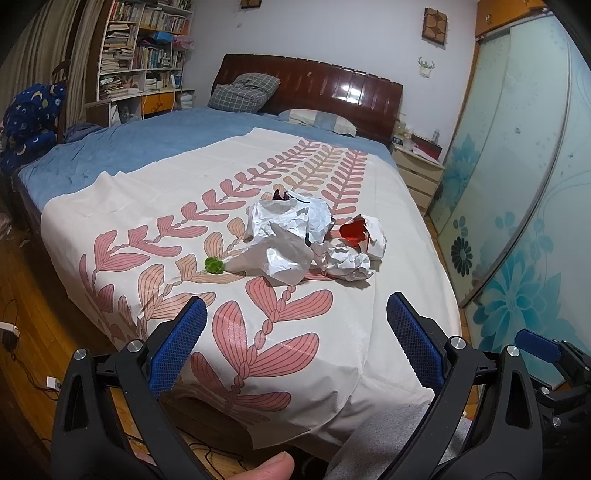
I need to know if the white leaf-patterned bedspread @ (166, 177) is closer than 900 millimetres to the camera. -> Yes
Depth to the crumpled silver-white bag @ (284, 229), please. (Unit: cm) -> Estimated at 27.7 centimetres.
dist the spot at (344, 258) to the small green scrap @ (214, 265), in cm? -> 17.5 centimetres or so.
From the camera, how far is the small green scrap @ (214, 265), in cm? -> Close to 29.7 centimetres.
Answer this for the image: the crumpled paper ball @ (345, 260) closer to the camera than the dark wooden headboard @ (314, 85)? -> Yes
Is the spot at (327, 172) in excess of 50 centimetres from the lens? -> Yes
